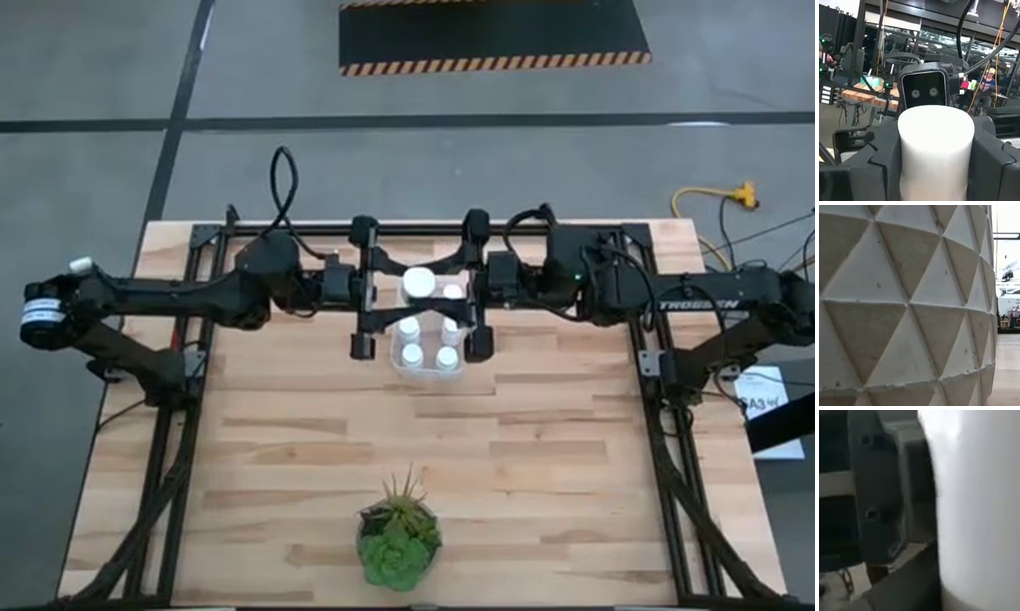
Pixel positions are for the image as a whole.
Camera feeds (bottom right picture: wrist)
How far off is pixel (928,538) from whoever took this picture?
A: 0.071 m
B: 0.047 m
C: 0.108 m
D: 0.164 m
C
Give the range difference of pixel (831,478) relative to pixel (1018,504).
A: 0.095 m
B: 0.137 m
A
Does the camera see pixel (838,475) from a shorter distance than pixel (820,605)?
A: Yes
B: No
A
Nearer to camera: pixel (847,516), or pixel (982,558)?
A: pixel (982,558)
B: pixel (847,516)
A
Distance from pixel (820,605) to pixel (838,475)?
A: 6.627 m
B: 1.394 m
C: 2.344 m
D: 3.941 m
D
